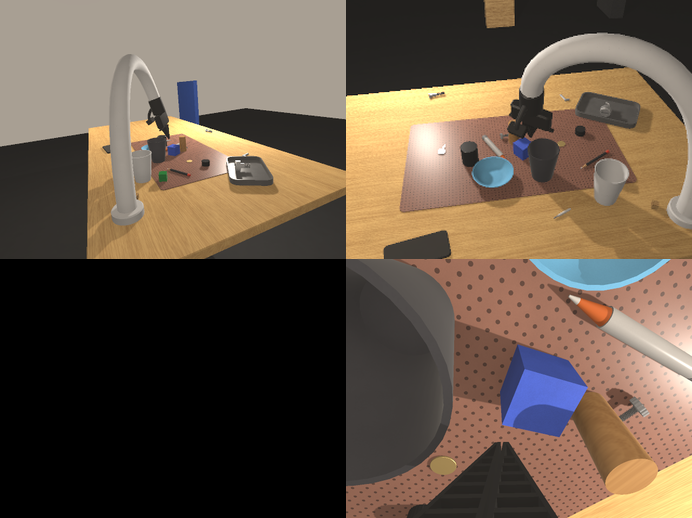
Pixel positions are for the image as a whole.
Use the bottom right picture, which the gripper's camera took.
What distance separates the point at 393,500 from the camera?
0.818 ft

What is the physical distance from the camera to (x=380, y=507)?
0.829 feet

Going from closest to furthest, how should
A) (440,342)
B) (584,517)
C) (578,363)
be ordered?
(440,342)
(578,363)
(584,517)

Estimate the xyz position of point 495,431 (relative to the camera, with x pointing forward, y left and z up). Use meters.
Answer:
(0.215, 0.022, -0.041)

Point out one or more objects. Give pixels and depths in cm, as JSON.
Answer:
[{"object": "bolt", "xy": [635, 409], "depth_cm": 20.3}, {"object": "marker", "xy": [637, 336], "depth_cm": 16.3}, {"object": "cube", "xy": [540, 392], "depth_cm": 14.6}, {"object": "cup", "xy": [395, 368], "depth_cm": 15.0}, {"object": "cylinder", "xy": [613, 447], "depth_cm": 14.8}, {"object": "coin", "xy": [443, 465], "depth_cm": 22.7}]

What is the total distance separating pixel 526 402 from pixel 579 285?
7.7 centimetres

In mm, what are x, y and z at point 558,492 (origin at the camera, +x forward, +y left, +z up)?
(271, -47, -123)

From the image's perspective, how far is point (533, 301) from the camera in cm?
16.0

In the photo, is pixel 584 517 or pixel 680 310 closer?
pixel 680 310

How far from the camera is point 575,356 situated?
184mm

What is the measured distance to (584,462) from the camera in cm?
25.0

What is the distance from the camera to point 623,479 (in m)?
0.14

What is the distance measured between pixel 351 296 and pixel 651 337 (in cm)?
19.9

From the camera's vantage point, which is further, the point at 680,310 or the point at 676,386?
the point at 676,386

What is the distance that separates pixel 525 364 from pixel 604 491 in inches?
8.73

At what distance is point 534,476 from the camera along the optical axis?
25.3 centimetres

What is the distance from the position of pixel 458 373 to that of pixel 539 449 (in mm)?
114

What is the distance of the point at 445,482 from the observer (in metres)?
0.24
